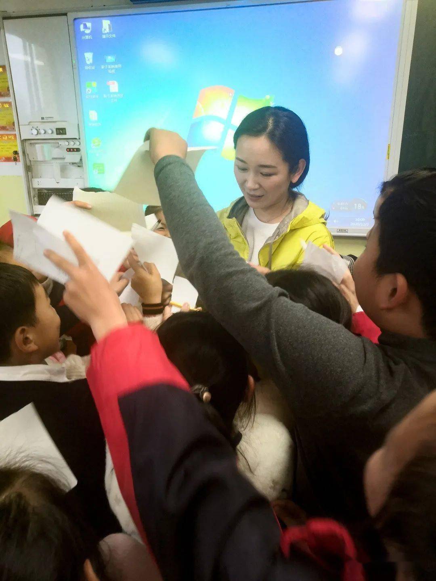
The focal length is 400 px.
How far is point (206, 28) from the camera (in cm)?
179.6
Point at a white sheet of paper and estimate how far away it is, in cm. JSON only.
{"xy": [145, 175], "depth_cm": 84.5}
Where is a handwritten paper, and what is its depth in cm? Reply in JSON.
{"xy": [54, 240], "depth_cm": 64.0}
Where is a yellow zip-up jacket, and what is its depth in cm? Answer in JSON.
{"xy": [282, 235], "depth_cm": 130.4}
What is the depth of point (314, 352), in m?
0.527
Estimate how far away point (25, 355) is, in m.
0.889
